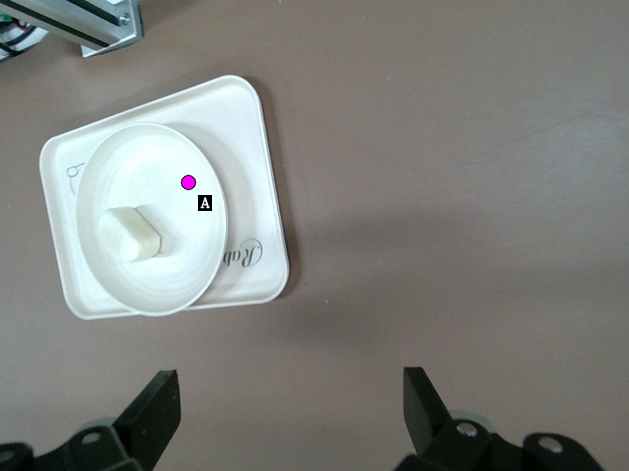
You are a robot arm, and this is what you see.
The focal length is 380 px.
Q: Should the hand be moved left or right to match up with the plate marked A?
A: left
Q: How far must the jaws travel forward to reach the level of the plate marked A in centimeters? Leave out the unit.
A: 24.9
